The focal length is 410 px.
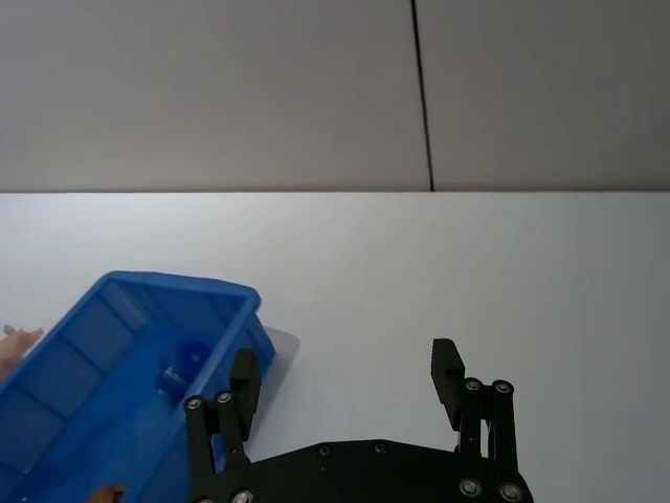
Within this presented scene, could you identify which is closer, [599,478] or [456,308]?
[599,478]

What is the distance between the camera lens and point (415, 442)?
28.3 cm

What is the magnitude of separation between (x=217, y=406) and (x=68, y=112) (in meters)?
0.627

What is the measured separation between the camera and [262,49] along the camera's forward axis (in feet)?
1.424

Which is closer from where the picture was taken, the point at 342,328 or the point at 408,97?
the point at 342,328

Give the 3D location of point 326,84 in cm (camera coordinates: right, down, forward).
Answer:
(-0.7, -17.9, 43.8)

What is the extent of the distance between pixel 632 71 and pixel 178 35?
44.4cm

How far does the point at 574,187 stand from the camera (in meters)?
0.426

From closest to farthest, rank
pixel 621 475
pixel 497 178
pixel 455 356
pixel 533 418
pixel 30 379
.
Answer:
pixel 455 356, pixel 621 475, pixel 533 418, pixel 30 379, pixel 497 178

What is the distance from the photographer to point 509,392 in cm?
14.3

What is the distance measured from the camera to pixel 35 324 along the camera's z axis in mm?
481

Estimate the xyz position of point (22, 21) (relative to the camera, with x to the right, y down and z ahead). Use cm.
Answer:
(-38.5, -28.6, 50.9)

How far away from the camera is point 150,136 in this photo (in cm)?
58.2

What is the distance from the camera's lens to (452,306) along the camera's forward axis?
35.7 centimetres

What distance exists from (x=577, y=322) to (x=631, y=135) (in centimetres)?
18.8

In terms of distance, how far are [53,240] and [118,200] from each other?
0.109m

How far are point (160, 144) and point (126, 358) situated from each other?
323 mm

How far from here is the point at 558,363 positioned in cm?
29.7

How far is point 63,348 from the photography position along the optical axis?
35.0 cm

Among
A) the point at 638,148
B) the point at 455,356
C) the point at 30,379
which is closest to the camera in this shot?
the point at 455,356

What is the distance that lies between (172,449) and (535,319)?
280mm

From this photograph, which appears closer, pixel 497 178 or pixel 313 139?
pixel 497 178

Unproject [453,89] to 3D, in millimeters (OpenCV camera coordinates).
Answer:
(117, -157, 396)
